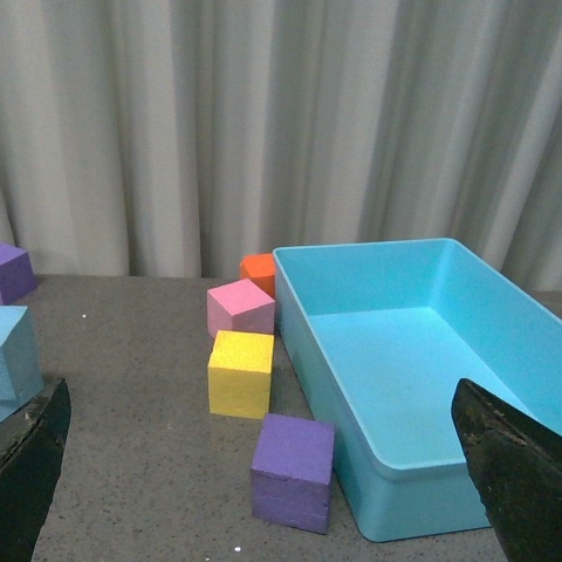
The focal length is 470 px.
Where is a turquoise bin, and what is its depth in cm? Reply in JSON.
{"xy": [385, 322], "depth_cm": 61.1}
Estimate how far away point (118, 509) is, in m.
0.380
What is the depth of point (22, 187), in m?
0.687
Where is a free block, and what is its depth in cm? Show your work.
Position in the image: (292, 463)
Edges: (287, 525), (295, 418)
Size in the image = √((295 - 287)² + (525 - 418)²) = 107 px
Real size ≈ 8.1 cm
Depth = focal length · real size / size in the image = 470 · 8.1 / 107 = 35.6 cm
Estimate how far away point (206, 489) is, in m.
0.397
